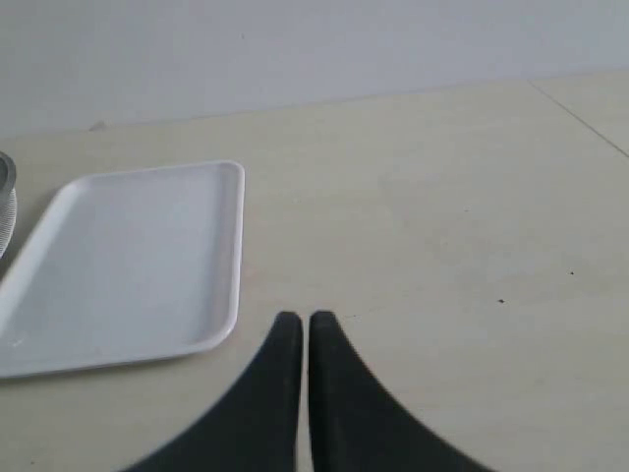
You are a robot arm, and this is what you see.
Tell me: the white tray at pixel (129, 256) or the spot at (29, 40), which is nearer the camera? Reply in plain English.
The white tray at pixel (129, 256) is nearer the lens.
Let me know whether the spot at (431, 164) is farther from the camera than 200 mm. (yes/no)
yes
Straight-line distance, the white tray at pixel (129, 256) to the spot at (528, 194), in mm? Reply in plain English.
About 370 mm, straight-line.
